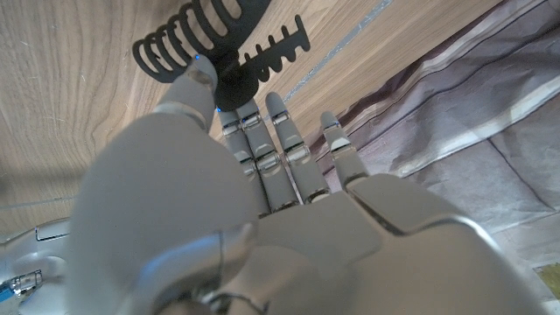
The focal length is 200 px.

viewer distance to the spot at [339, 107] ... 54 cm.
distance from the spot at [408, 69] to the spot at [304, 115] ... 27 cm.
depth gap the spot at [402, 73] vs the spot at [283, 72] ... 16 cm.
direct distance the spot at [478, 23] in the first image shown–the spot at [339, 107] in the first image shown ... 30 cm.
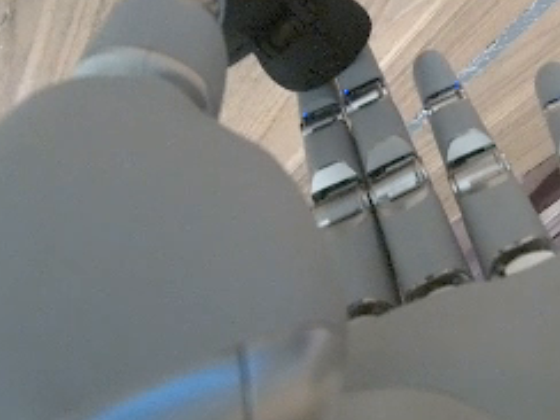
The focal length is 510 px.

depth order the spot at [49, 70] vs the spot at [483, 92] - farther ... The spot at [483, 92].
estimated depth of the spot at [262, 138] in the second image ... 36 cm.
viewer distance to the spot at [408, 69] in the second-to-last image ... 48 cm.
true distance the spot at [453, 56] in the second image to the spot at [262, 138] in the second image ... 14 cm.
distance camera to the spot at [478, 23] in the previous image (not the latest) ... 39 cm.
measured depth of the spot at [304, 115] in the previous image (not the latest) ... 52 cm.
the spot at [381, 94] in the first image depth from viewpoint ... 51 cm.
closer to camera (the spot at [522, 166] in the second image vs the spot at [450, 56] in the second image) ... The spot at [450, 56] in the second image.
